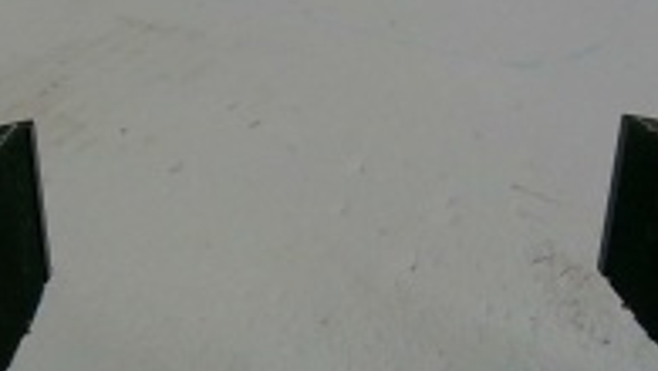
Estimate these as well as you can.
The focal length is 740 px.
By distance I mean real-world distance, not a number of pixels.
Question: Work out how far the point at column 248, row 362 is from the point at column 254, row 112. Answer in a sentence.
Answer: In the real scene, the point at column 248, row 362 and the point at column 254, row 112 are separated by 10.4 cm, point to point.

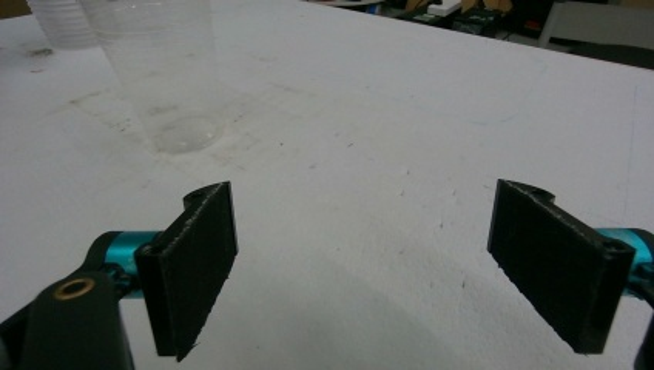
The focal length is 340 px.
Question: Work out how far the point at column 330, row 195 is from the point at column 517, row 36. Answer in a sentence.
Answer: In the real scene, the point at column 330, row 195 and the point at column 517, row 36 are separated by 238.6 cm, point to point.

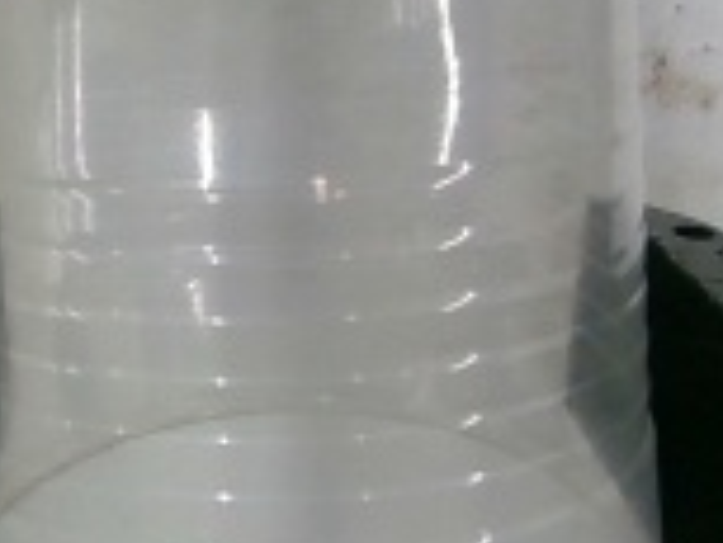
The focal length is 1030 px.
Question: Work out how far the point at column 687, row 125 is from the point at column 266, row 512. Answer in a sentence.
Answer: In the real scene, the point at column 687, row 125 and the point at column 266, row 512 are separated by 20.6 cm, point to point.

